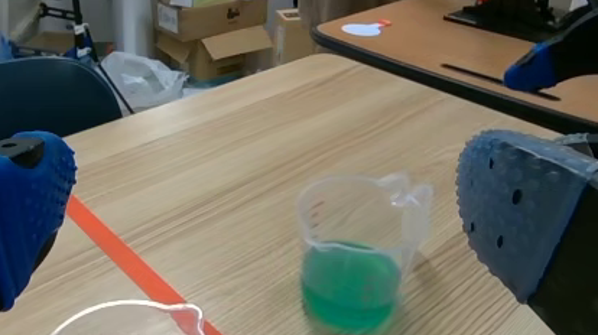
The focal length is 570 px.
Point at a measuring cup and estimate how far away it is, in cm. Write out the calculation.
Location: (363, 224)
Endpoints: (365, 176), (365, 331)
Size in pixels = 331 - 176 = 155 px
True size ≈ 11.6 cm
Depth = focal length × true size / size in pixels = 570 × 11.6 / 155 = 42.7 cm
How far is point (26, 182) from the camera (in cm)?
10.2
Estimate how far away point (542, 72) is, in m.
0.376
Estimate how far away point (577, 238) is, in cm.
8.6
